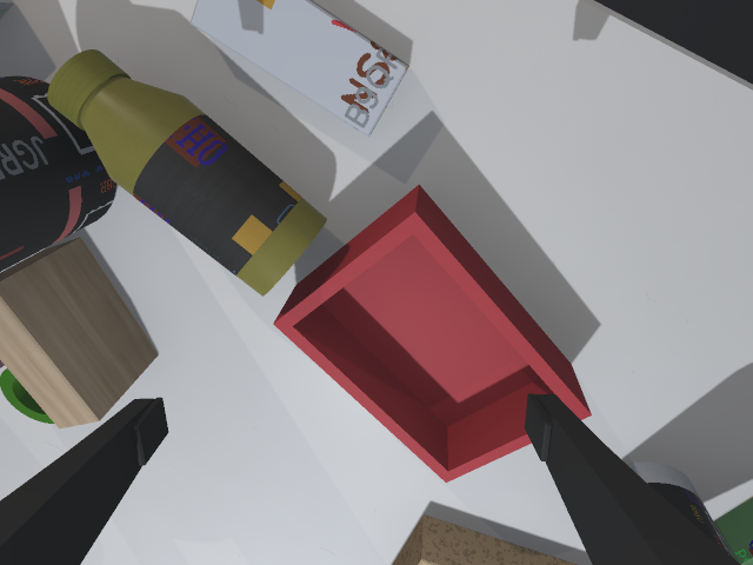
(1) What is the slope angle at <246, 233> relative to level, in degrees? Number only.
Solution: 18
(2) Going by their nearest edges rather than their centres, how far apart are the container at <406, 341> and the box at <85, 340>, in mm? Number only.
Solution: 106
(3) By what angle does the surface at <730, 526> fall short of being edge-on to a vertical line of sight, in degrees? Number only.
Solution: 0
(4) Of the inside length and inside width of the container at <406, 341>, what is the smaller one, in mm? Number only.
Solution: 74
